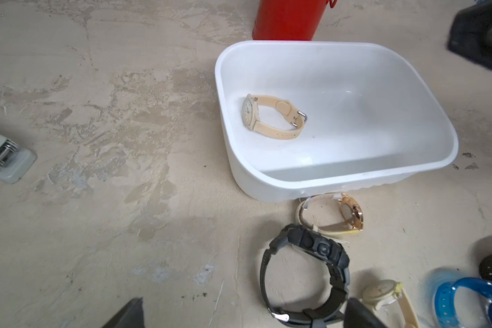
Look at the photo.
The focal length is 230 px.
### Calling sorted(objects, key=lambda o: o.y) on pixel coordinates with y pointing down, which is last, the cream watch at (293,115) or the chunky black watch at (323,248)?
the chunky black watch

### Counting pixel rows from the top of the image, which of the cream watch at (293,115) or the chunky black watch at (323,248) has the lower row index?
the cream watch

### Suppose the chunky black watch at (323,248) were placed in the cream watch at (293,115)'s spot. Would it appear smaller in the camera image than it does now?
yes

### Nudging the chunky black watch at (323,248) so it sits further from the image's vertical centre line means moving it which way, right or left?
right

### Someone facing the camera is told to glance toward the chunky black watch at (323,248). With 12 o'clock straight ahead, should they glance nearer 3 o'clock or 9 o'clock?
9 o'clock

